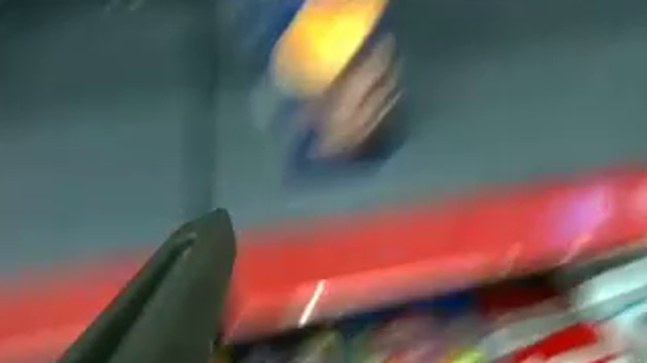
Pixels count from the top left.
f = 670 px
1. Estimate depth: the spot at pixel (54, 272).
33.2 cm
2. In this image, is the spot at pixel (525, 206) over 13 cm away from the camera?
Yep
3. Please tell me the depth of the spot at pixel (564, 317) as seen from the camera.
71.2 cm
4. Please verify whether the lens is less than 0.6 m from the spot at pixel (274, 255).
Yep
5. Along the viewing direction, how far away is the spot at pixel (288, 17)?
31.1 cm
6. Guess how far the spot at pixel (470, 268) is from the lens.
33.5 cm
